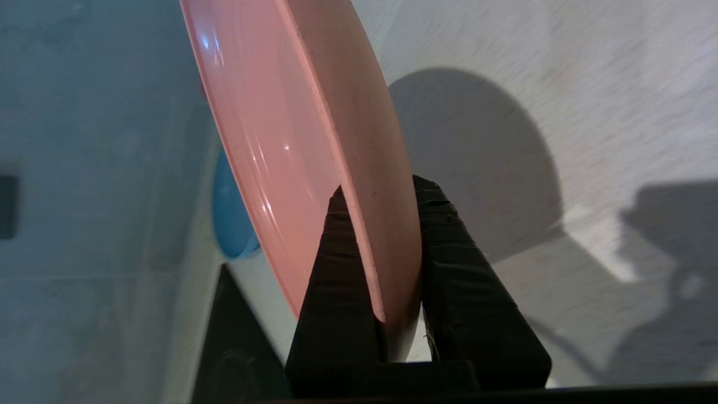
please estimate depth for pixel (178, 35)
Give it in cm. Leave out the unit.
55.0
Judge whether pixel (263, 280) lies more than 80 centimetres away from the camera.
No
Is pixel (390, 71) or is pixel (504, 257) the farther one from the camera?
pixel (390, 71)
